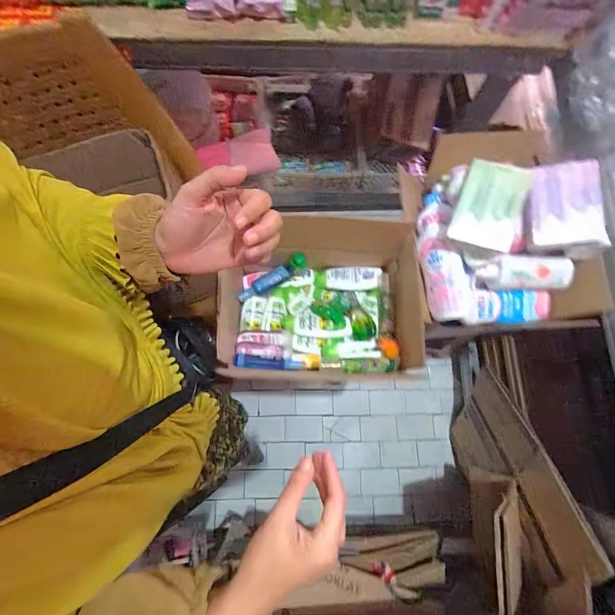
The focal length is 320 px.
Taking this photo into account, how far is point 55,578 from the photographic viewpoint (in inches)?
8.55

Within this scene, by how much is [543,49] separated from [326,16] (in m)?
0.517

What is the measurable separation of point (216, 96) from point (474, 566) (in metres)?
1.910

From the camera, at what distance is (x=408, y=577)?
2.555 ft

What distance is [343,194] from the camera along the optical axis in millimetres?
1320

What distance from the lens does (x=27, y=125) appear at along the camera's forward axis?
732mm

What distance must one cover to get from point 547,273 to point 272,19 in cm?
78.9

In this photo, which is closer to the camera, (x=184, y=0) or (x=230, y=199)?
(x=230, y=199)

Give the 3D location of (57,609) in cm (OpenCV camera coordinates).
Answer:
(-17.2, 20.8, 22.0)

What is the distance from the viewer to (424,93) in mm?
1043

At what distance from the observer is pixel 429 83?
3.310ft

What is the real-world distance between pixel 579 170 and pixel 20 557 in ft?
2.932

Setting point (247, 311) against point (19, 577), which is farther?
point (247, 311)

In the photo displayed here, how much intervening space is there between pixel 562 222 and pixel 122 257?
0.718 meters

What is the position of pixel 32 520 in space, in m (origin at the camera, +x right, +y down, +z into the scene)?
(-0.176, 0.136, 0.204)

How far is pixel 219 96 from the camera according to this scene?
1357mm

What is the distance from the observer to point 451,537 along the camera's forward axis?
1046mm

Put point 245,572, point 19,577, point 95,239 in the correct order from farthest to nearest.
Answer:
point 95,239 > point 245,572 > point 19,577

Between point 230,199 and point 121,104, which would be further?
point 121,104

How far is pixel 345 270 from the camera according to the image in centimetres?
82.4

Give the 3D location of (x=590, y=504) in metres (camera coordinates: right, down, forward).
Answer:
(0.630, 0.440, 0.713)

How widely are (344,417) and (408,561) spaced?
51.7cm

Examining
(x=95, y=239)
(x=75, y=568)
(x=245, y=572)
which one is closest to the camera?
(x=75, y=568)
